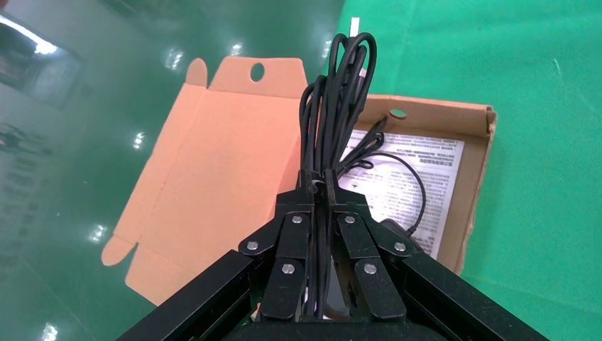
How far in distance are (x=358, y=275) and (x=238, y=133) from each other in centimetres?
32.7

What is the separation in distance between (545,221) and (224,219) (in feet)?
1.009

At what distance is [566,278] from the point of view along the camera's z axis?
227 millimetres

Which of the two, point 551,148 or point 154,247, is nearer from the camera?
point 551,148

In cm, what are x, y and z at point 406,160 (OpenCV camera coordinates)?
(10.5, -1.3, 30.9)

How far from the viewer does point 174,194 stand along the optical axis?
41.8 cm

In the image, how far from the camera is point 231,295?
0.303 ft

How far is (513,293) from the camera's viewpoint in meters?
0.239

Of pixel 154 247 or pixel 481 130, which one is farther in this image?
pixel 154 247

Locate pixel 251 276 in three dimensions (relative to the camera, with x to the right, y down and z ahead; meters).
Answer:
(-0.016, 0.033, 0.100)

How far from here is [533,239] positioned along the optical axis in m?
0.244

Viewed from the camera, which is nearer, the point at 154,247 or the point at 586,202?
the point at 586,202

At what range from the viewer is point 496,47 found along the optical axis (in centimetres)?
30.2

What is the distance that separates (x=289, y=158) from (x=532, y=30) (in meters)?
0.266

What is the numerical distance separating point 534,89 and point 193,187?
38.5cm

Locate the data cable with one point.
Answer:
(333, 107)

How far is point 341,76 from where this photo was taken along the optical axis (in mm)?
159

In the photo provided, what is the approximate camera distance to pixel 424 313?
0.094m
